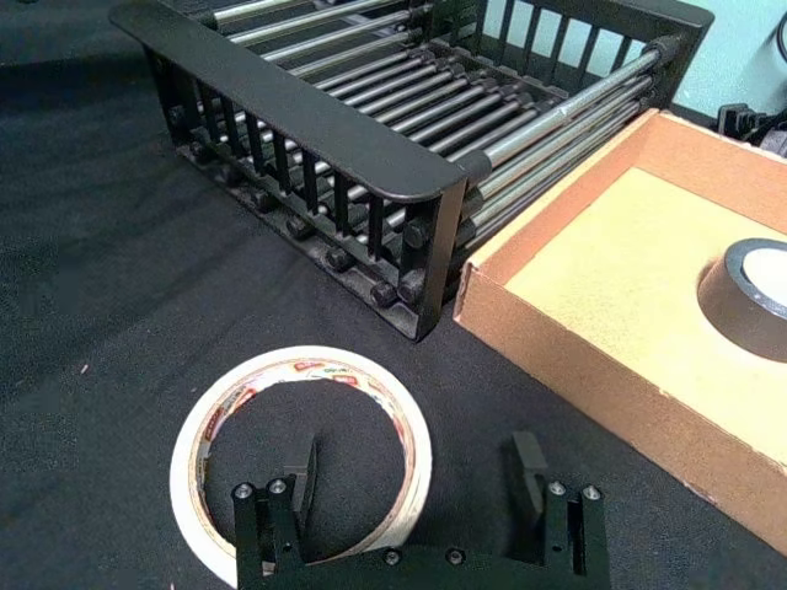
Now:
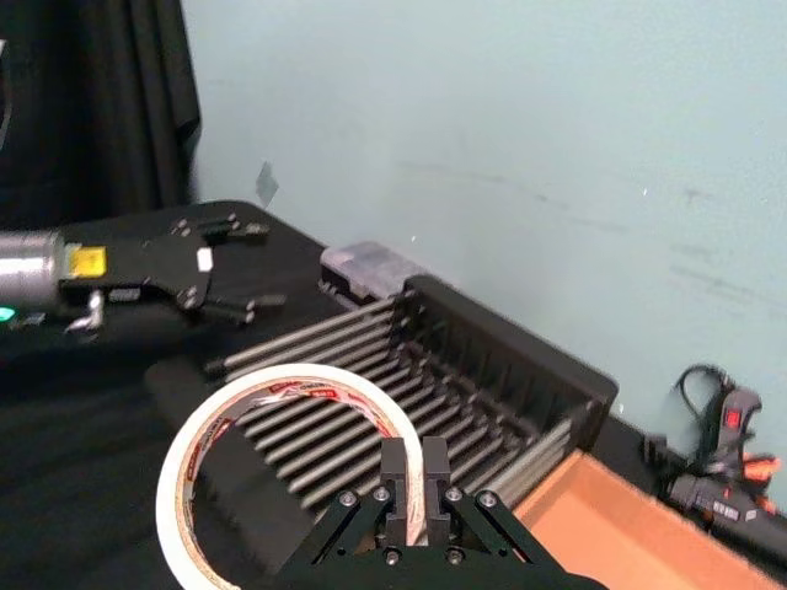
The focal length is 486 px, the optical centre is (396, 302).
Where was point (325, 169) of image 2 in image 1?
out of view
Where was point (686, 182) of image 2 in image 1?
out of view
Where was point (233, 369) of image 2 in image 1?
[222, 30]
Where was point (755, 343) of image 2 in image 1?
out of view
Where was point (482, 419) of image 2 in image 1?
[529, 104]
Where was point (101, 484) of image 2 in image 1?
[92, 185]
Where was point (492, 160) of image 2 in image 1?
out of view
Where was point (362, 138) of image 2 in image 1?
out of view
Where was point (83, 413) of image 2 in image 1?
[51, 127]
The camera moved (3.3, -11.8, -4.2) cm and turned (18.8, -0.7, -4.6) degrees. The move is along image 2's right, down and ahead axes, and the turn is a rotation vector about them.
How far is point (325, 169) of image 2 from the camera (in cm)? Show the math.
Match in image 1: out of view, so can't triangulate
Estimated depth ≈ 69.7 cm
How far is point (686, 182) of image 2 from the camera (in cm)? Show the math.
Match in image 1: out of view, so can't triangulate
Estimated depth ≈ 36.5 cm
